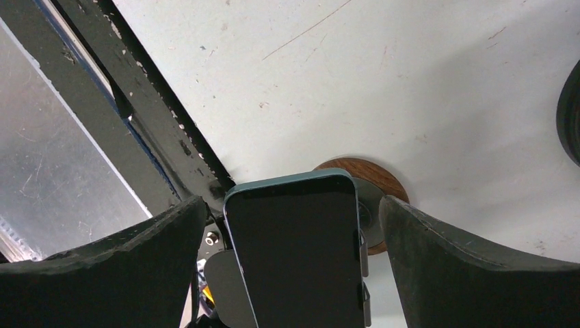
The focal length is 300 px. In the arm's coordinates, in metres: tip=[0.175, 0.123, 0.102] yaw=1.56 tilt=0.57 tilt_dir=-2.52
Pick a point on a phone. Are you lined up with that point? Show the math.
Phone: pixel (291, 213)
Going straight down, the gripper lands at: (292, 197)
Gap right in the picture ≈ -0.001 m
Gap up in the picture ≈ -0.010 m
Picture right, in the arm's axes = (cos(yaw), sin(yaw)) = (cos(1.56), sin(1.56)) = (0.011, 1.000)
Picture up, in the arm's axes = (-sin(yaw), cos(yaw)) = (-1.000, 0.011)
Move = gap right × picture right + gap up × picture up = -0.001 × (0.011, 1.000) + (-0.010) × (-1.000, 0.011) = (0.010, -0.001) m
Goal = tip + move = (0.175, 0.123) + (0.010, -0.001) = (0.185, 0.122) m
Distance to move = √(0.010² + (-0.001)²) = 0.010 m
Lined up (within 0.02 m)? 0.010 < 0.02, so yes
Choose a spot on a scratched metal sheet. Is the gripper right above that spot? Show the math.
Scratched metal sheet: pixel (69, 201)
Going straight down, the gripper lands at: (292, 197)
Gap right in the picture ≈ -0.365 m
Gap up in the picture ≈ -0.132 m
Picture right, in the arm's axes = (cos(yaw), sin(yaw)) = (cos(1.56), sin(1.56)) = (0.011, 1.000)
Picture up, in the arm's axes = (-sin(yaw), cos(yaw)) = (-1.000, 0.011)
Move = gap right × picture right + gap up × picture up = -0.365 × (0.011, 1.000) + (-0.132) × (-1.000, 0.011) = (0.128, -0.366) m
Goal = tip + move = (0.175, 0.123) + (0.128, -0.366) = (0.303, -0.243) m
Distance to move = √(0.128² + (-0.366)²) = 0.388 m
Lined up (within 0.02 m)? 0.388 ≥ 0.02, so no
